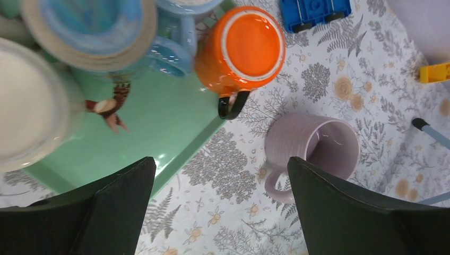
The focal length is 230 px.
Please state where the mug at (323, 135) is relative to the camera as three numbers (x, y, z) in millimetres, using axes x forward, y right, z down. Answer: 351, 151, 8
